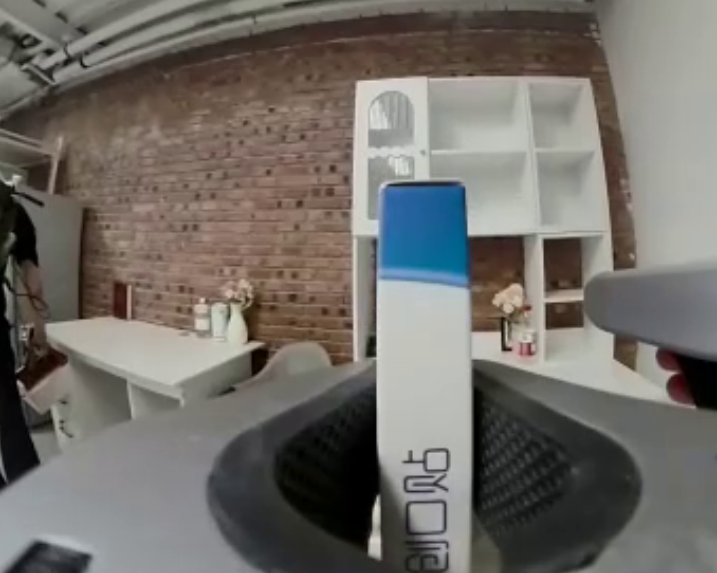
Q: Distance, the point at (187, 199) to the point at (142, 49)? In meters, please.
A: 1.141 meters.
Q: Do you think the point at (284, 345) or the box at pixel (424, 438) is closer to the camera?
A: The box at pixel (424, 438).
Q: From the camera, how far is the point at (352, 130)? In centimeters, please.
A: 151.4 centimeters.
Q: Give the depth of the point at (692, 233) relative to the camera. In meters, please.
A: 0.836 meters.
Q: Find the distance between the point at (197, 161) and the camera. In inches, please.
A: 69.6 inches.
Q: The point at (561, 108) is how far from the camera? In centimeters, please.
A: 115.5 centimeters.
